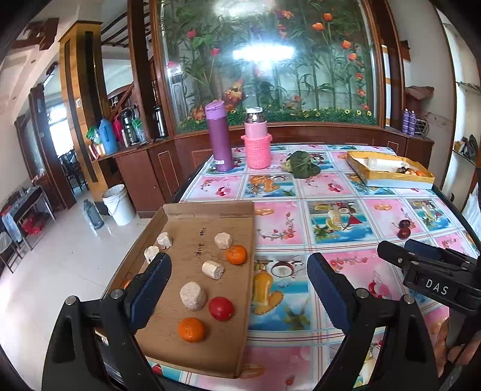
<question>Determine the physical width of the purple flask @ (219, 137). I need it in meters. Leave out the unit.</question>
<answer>0.059</answer>
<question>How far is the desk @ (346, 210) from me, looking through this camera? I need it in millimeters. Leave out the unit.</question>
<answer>348</answer>
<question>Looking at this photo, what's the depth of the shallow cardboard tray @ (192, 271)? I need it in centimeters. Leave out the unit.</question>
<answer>27.3</answer>
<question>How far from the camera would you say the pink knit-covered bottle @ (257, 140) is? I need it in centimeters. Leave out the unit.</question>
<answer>51.9</answer>
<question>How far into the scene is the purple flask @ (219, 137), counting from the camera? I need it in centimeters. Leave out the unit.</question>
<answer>53.9</answer>
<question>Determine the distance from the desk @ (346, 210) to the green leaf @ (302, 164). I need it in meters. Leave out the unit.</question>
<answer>0.198</answer>
